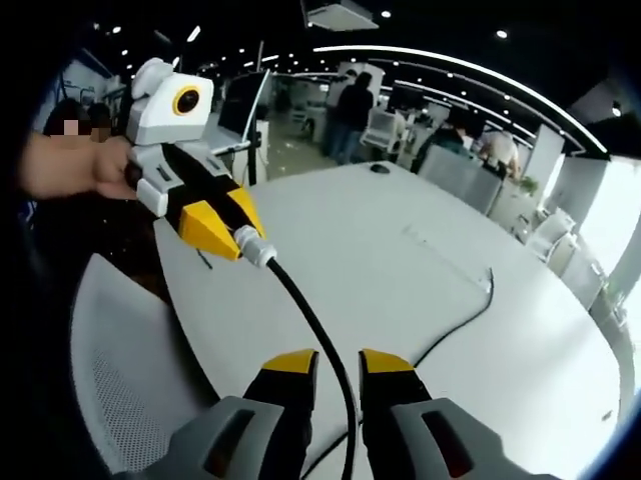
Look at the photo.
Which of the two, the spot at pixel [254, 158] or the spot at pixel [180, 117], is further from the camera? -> spot at pixel [254, 158]
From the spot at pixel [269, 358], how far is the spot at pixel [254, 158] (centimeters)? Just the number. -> 73.1
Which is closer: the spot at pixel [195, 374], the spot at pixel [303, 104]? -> spot at pixel [195, 374]
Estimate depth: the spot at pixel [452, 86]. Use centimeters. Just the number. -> 309.6
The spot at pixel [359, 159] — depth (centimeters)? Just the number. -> 320.9
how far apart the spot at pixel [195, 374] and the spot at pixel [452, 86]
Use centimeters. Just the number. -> 559.9
